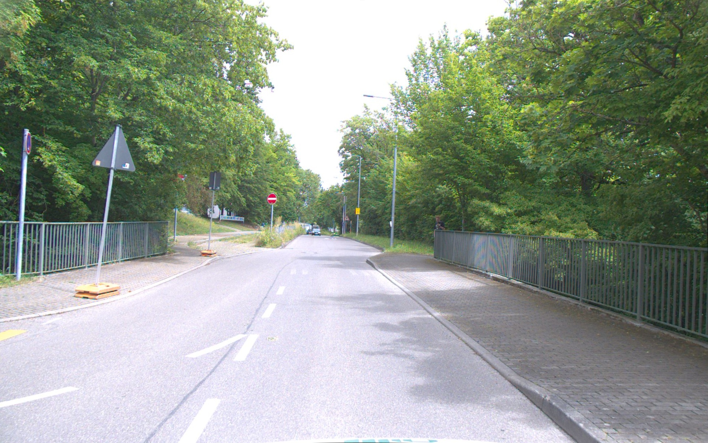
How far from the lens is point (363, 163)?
66.3 metres

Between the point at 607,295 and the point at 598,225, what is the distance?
817 centimetres

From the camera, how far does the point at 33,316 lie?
8.69 metres

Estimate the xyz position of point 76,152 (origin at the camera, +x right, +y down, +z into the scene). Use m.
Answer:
(-7.63, -1.68, 16.07)

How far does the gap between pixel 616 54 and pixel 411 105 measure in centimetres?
1700

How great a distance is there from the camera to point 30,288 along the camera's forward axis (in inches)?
430

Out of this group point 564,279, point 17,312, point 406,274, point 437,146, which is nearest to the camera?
point 17,312

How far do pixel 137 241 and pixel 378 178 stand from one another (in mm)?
39436

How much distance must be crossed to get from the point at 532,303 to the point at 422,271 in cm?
733

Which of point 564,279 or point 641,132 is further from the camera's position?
point 564,279

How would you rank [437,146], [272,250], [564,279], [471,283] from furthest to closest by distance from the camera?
[272,250] → [437,146] → [471,283] → [564,279]

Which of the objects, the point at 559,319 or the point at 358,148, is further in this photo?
the point at 358,148

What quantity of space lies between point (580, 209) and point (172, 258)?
1290 cm

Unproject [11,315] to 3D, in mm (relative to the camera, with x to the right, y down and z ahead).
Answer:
(-5046, 1346, 8620)

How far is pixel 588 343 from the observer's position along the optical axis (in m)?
7.47

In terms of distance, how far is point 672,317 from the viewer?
8.02 m

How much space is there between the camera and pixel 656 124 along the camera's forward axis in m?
8.25

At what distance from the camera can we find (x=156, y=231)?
19.6 meters

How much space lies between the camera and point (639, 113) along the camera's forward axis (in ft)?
24.9

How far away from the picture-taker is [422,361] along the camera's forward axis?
6.71m

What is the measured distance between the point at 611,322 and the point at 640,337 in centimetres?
120

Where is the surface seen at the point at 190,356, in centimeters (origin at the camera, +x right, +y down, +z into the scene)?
(-190, 149, 670)
